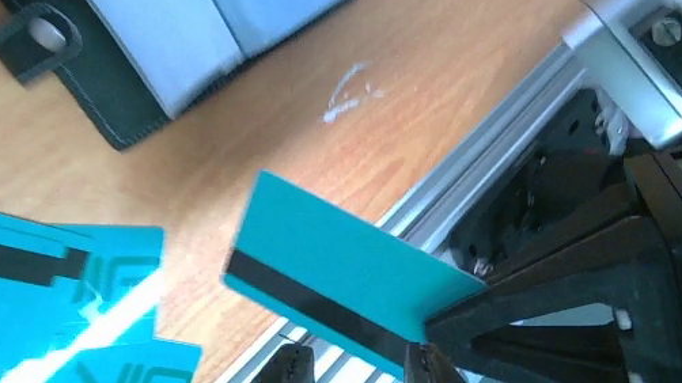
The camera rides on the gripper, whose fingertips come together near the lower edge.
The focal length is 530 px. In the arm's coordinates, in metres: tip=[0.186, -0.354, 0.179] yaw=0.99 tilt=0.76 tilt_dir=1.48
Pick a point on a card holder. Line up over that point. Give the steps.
Card holder: at (53, 31)
Where the gripper would land: (104, 221)
Gap right in the picture: about -0.022 m
Gap up in the picture: about 0.073 m
Picture right, in the arm's axes = (cos(yaw), sin(yaw)) = (cos(0.99), sin(0.99)) = (0.549, 0.836)
Picture up, in the arm's axes = (-sin(yaw), cos(yaw)) = (-0.836, 0.549)
Move = gap right * picture right + gap up * picture up = -0.022 * (0.549, 0.836) + 0.073 * (-0.836, 0.549) = (-0.073, 0.022) m
New position = tip + move = (0.186, -0.354) + (-0.073, 0.022) = (0.113, -0.332) m
Distance to move = sqrt((-0.073)^2 + 0.022^2) = 0.076 m
Lined up before the move (within 0.02 m)? 0.076 >= 0.02, so no
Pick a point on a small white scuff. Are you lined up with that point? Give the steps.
Small white scuff: at (334, 109)
Where the gripper would land: (104, 221)
Gap right in the picture: about 0.122 m
Gap up in the picture: about 0.050 m
Picture right, in the arm's axes = (cos(yaw), sin(yaw)) = (cos(0.99), sin(0.99)) = (0.549, 0.836)
Picture up, in the arm's axes = (-sin(yaw), cos(yaw)) = (-0.836, 0.549)
Move = gap right * picture right + gap up * picture up = 0.122 * (0.549, 0.836) + 0.050 * (-0.836, 0.549) = (0.025, 0.129) m
New position = tip + move = (0.186, -0.354) + (0.025, 0.129) = (0.211, -0.225) m
Distance to move = sqrt(0.025^2 + 0.129^2) = 0.131 m
Lined up (within 0.02 m)? 0.131 >= 0.02, so no
